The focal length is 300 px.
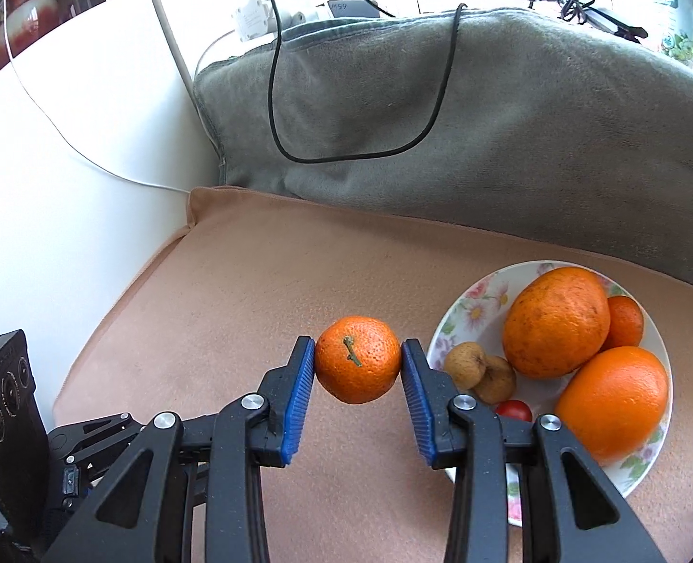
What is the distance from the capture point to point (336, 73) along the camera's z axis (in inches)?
7.40

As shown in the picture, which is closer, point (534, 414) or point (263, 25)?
point (534, 414)

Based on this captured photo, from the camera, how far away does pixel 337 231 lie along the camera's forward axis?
302mm

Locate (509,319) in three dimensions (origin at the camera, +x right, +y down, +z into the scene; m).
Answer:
(0.093, 0.023, 0.150)

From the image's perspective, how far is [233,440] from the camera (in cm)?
6.3

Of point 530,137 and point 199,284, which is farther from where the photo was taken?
point 199,284

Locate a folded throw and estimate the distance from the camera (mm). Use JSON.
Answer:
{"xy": [497, 136], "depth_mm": 160}

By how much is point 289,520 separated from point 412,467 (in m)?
0.09

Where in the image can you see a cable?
[352,156]

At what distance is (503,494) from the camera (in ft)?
0.14

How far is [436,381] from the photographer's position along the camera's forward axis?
0.300 feet

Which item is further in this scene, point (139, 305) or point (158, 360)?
point (139, 305)

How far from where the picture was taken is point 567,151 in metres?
0.14

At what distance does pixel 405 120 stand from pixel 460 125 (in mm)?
44

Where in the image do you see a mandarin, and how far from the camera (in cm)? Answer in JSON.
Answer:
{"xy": [358, 359], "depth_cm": 10.8}

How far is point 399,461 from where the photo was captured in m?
0.15

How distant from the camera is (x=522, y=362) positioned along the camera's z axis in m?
0.14

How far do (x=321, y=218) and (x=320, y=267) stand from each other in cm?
7.2

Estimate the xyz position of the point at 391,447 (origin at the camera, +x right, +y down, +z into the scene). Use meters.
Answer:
(0.027, 0.104, 0.163)

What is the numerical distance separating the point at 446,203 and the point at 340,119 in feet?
0.37
